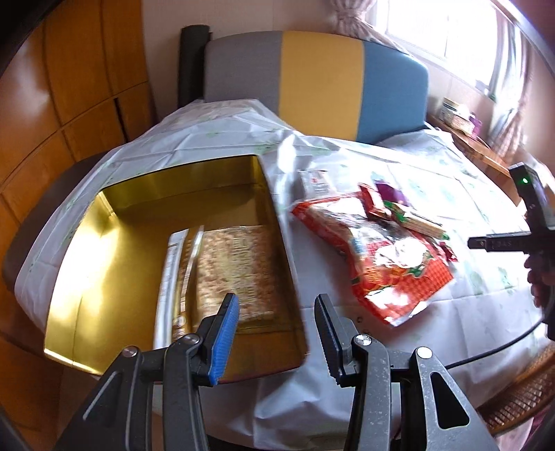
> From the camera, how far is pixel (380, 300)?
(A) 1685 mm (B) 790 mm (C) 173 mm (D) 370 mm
C
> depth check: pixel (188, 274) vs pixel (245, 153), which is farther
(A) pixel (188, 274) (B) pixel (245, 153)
B
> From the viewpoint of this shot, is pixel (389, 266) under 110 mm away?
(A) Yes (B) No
B
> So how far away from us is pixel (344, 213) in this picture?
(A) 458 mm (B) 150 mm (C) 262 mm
C
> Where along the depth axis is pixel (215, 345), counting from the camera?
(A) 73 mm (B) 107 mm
A
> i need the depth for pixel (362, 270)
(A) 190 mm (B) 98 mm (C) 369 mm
A
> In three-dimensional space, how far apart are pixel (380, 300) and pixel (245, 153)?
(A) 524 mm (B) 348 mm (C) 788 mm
B
